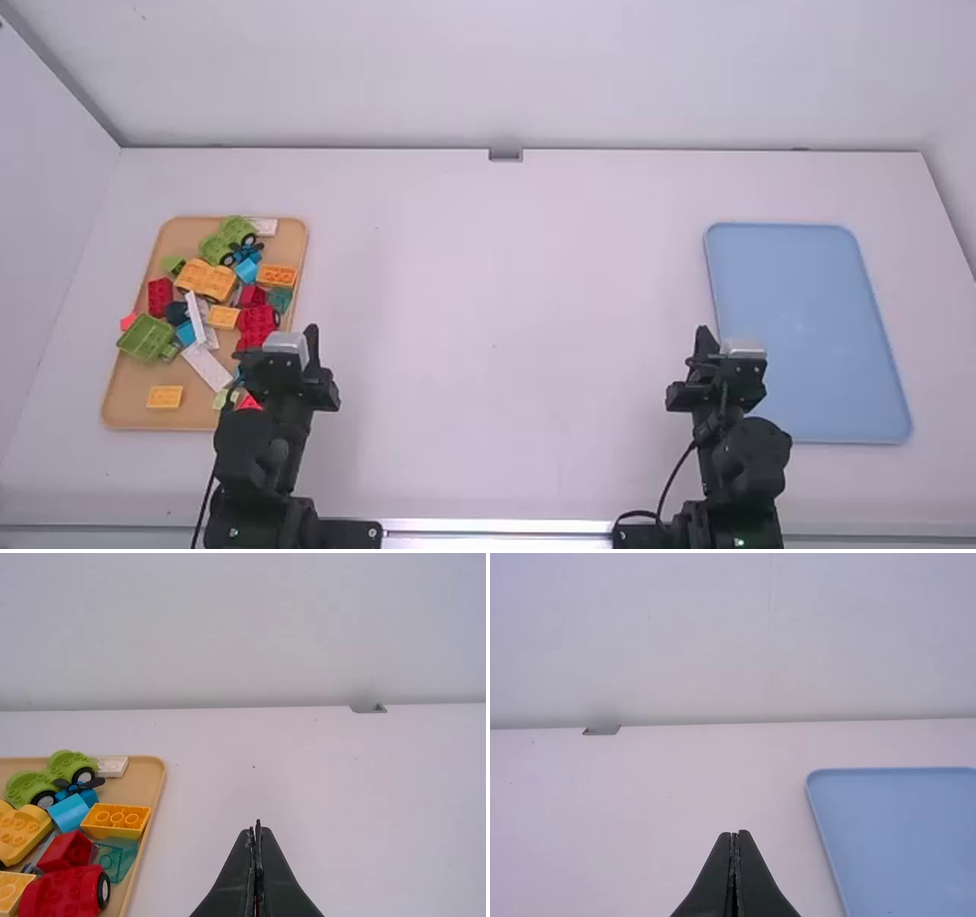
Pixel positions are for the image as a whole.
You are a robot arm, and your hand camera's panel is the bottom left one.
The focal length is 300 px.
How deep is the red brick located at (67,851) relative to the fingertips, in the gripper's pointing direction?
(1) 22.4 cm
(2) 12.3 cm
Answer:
2
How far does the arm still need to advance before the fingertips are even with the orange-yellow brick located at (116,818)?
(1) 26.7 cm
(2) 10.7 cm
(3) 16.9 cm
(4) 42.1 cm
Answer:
3
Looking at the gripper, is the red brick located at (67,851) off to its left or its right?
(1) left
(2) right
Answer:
1
